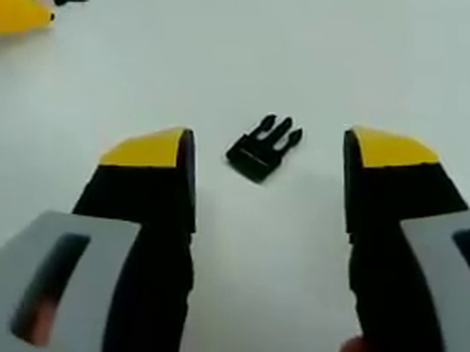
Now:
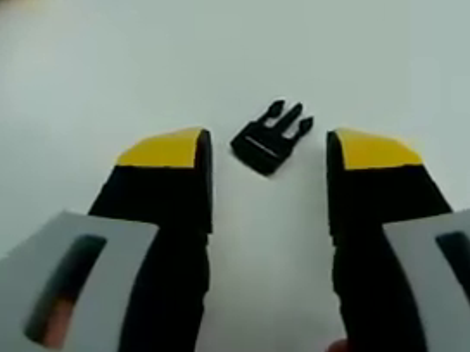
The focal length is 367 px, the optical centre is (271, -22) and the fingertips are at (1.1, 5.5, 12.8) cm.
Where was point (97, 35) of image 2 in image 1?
[102, 60]
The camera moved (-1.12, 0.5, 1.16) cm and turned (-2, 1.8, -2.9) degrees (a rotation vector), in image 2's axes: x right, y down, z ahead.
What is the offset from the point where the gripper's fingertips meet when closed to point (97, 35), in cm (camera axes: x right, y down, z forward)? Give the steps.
Match in image 1: (102, 60)
Lens distortion: too large to triangulate
Depth ≈ 17.8 cm
Right of the camera ≈ -9.2 cm
Down from the camera ≈ 3.1 cm
Offset = (right, down, depth) - fingertips = (-9.2, 3.1, 17.8) - (1.1, 5.5, 12.8) = (-10.3, -2.4, 5.0) cm
Between the fingers? no
